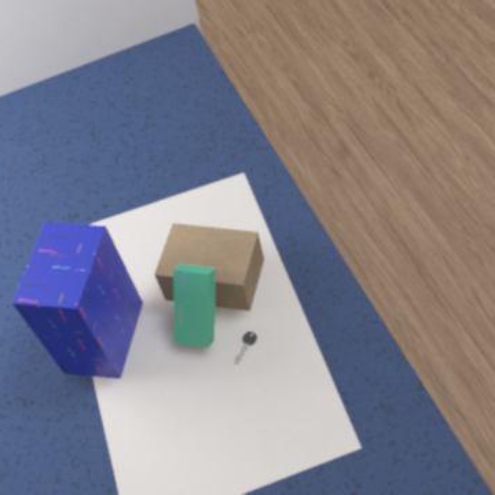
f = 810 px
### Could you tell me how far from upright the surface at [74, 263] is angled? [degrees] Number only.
90

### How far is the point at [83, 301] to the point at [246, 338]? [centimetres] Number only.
23

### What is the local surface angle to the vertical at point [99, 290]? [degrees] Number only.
0

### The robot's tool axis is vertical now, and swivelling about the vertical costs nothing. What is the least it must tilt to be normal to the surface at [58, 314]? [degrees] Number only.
89

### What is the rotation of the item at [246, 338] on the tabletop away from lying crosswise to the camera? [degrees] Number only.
61

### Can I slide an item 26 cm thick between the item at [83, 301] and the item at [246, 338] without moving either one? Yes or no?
no

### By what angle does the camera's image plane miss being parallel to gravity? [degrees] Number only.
53

